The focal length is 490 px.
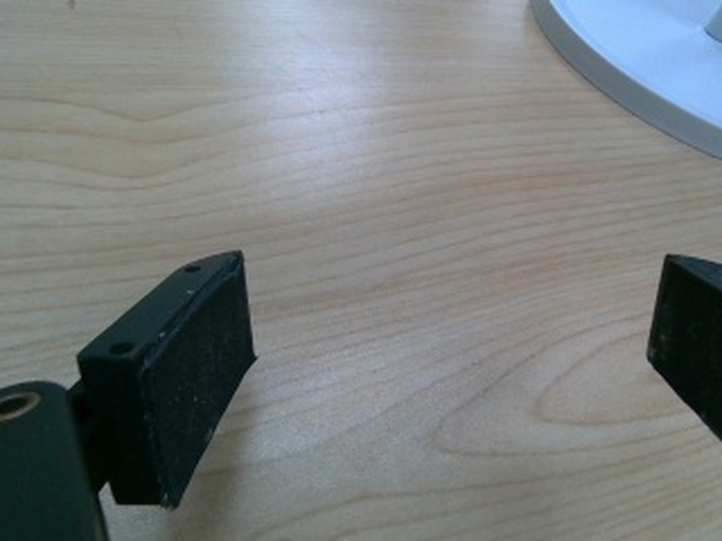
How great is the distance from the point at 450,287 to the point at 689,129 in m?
0.144

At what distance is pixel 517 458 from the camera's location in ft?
0.361

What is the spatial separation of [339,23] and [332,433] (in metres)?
0.174

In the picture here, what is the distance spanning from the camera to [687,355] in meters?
0.082

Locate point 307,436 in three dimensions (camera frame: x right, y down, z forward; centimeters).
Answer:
(-1.1, 3.6, 10.7)

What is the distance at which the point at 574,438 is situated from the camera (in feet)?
0.376

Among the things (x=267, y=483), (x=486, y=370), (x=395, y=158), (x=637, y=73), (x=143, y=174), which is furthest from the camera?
(x=637, y=73)

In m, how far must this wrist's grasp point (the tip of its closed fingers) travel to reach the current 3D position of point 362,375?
0.031

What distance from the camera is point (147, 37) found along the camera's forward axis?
18.3cm

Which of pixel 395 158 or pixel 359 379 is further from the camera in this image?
pixel 395 158

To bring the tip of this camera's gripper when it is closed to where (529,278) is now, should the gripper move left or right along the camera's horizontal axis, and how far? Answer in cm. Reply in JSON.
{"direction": "right", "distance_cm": 3.1}

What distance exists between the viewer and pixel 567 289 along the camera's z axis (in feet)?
0.464

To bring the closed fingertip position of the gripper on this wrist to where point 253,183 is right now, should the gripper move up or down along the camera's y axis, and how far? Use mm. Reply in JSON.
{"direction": "up", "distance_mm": 28}

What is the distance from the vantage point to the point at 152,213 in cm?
13.7

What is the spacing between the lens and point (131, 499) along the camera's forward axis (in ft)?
0.224

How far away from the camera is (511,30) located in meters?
0.232

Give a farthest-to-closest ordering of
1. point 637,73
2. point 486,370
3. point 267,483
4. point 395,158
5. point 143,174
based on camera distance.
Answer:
1. point 637,73
2. point 395,158
3. point 143,174
4. point 486,370
5. point 267,483

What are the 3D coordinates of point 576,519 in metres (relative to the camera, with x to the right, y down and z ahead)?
(0.048, 0.055, 0.104)

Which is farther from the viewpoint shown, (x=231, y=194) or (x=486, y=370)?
(x=231, y=194)

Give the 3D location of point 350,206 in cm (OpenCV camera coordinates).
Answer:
(-0.3, -1.9, 14.9)

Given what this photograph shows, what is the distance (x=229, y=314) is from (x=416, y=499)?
55 mm

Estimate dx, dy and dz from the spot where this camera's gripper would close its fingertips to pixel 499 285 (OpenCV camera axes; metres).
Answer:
(0.021, 0.002, 0.029)

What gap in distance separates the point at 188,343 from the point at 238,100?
0.390ft

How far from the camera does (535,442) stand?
0.113 meters

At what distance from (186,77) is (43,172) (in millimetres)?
58

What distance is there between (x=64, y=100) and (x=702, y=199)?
22.5 centimetres

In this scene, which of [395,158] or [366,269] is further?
[395,158]
